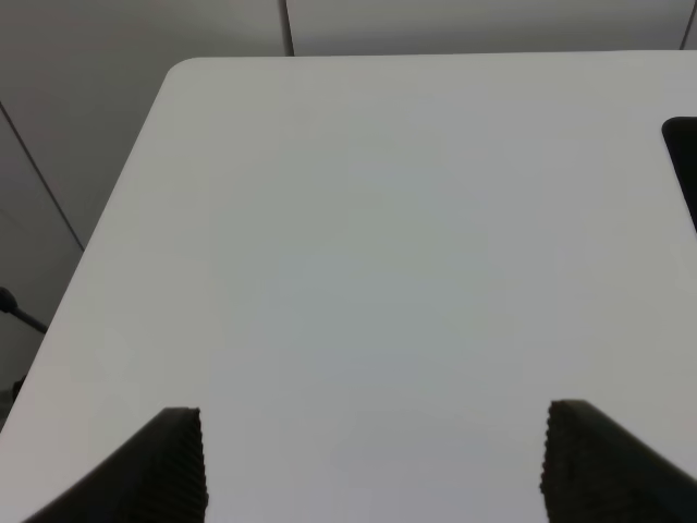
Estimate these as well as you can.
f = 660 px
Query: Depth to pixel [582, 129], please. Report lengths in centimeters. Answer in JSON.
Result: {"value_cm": 54.0}
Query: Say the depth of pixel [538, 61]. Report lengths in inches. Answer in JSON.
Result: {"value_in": 23.8}
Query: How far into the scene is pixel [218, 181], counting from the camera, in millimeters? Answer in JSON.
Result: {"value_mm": 518}
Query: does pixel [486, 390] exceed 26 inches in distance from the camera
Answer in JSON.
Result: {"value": false}
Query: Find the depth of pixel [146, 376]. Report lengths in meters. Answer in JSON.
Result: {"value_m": 0.405}
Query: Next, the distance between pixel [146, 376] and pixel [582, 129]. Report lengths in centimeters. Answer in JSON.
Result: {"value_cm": 38.3}
